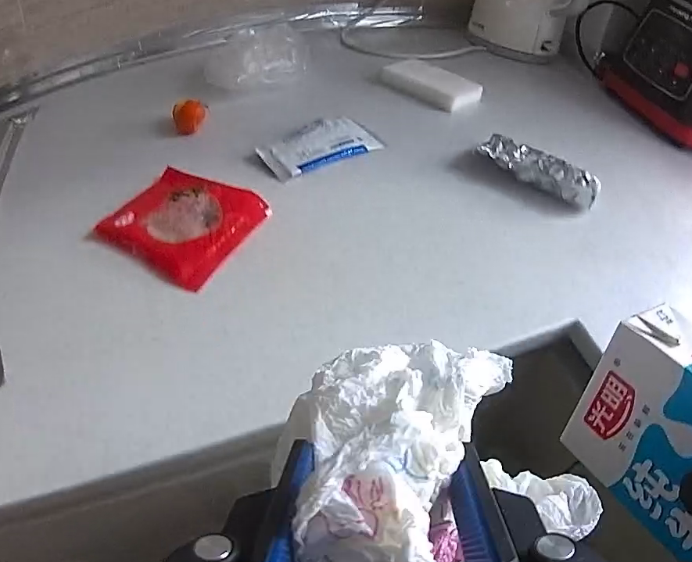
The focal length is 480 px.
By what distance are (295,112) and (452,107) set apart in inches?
6.42

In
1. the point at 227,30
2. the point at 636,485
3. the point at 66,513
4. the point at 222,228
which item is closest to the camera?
the point at 636,485

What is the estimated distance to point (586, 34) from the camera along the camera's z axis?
61.8 centimetres

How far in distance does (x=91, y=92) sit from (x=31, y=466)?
499 millimetres

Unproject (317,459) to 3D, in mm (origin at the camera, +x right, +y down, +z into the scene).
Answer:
(-7, 42, 108)

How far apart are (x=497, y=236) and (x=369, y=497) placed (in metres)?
0.294

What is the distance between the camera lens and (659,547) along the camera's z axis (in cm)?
13.7

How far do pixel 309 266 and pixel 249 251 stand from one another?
4.5 cm

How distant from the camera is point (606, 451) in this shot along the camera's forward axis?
0.508 ft

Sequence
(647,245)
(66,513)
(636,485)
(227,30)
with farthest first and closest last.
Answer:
1. (227,30)
2. (647,245)
3. (66,513)
4. (636,485)

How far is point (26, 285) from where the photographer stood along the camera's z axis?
30.9 cm

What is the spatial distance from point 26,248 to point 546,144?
50.0 centimetres

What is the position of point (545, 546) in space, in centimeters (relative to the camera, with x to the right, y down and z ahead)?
(3.4, 4.5, 6.8)

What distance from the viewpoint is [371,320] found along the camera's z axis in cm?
29.3

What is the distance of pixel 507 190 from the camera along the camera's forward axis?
0.395m

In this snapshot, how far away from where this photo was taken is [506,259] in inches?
13.17

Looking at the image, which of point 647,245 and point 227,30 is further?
point 227,30

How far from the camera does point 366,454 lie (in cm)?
10.2

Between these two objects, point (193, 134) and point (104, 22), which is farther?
point (104, 22)

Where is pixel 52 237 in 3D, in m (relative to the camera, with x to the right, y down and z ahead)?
(-0.242, -0.043, 0.344)

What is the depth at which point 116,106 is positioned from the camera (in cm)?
49.9

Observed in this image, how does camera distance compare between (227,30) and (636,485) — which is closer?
(636,485)

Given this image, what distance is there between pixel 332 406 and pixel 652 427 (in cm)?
11.1
